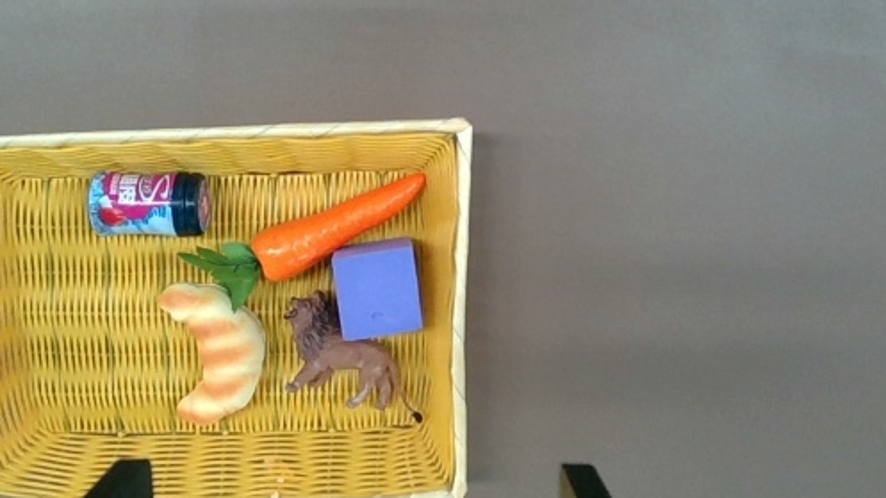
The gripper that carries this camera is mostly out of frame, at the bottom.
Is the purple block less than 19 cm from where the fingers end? no
